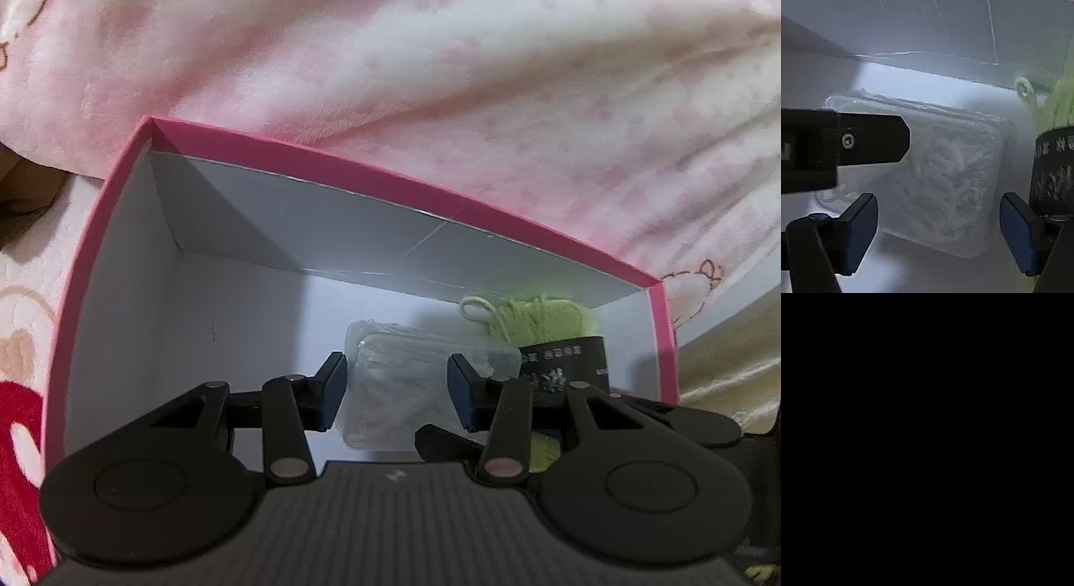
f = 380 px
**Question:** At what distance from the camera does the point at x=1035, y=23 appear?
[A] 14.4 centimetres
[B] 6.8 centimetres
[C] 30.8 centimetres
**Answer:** A

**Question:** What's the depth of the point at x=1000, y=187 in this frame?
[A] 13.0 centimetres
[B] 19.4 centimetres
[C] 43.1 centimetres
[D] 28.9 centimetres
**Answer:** B

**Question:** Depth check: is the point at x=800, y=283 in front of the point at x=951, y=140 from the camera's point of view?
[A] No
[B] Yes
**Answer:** B

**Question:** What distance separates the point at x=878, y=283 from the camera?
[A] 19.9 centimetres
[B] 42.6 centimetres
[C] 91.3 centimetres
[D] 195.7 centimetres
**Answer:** A

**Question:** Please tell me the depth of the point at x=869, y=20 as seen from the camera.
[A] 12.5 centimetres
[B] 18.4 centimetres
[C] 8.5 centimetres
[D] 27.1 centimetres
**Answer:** B

